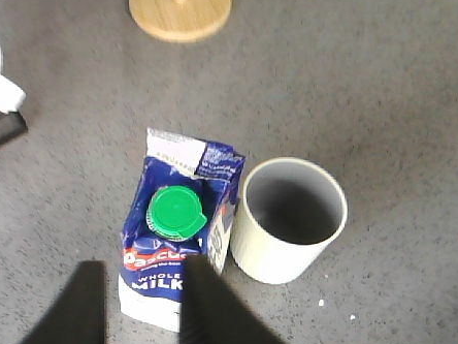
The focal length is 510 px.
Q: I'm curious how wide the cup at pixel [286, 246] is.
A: 8.1 cm
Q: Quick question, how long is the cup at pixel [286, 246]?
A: 11.6 cm
